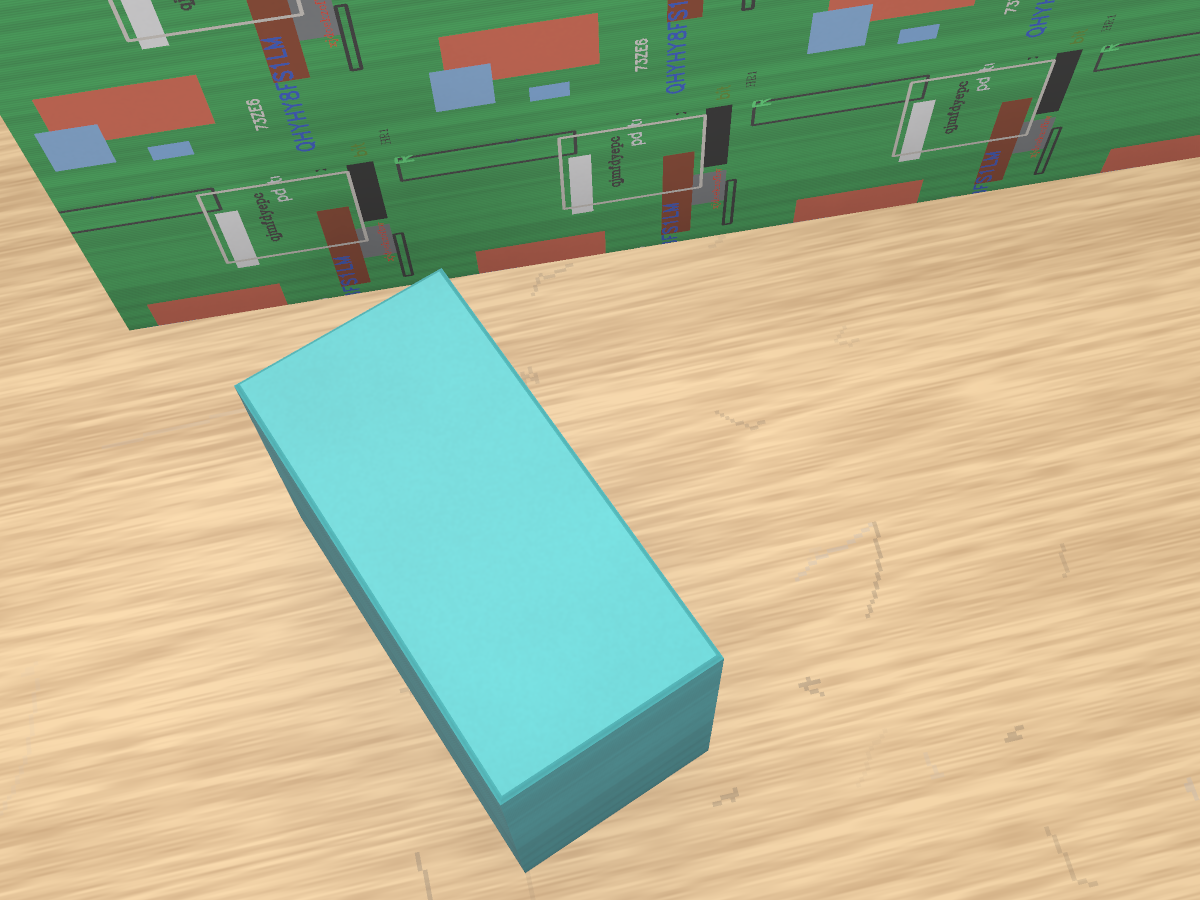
Prompt: Relative to the camera, is the box at pixel x=488, y=566 nearer than the spot at pixel x=683, y=501? Reply YES or NO.
Response: YES

Prompt: Camera distance of the spot at pixel x=719, y=23? In centimeters, please.
Response: 24.9 centimetres

Prompt: Which object lies further away from the lens, the spot at pixel x=487, y=516 or the spot at pixel x=969, y=55?
Response: The spot at pixel x=969, y=55

Prompt: What's the camera's distance to the spot at pixel x=894, y=869? In centimeters, please.
Response: 25.6 centimetres

